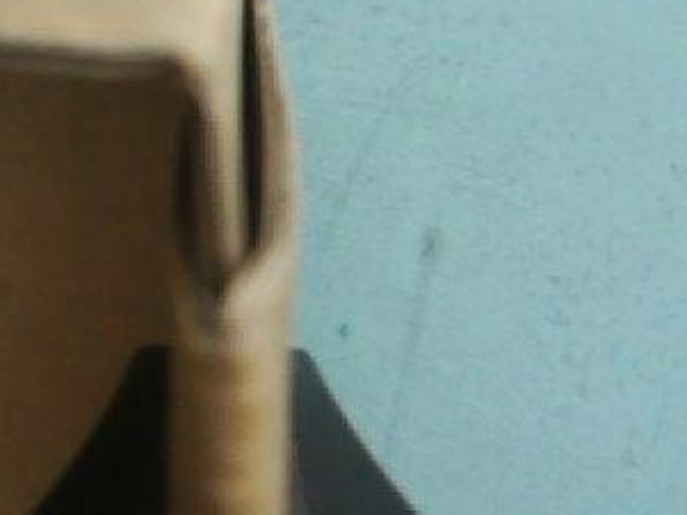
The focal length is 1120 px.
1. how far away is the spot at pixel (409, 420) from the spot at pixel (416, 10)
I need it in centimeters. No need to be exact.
13
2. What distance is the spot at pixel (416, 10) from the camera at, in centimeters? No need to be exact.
36
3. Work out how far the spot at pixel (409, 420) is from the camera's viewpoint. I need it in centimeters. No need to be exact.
35
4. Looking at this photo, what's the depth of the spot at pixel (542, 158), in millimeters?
363
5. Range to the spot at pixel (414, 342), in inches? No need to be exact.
14
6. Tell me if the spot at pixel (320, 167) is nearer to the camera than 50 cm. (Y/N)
Y
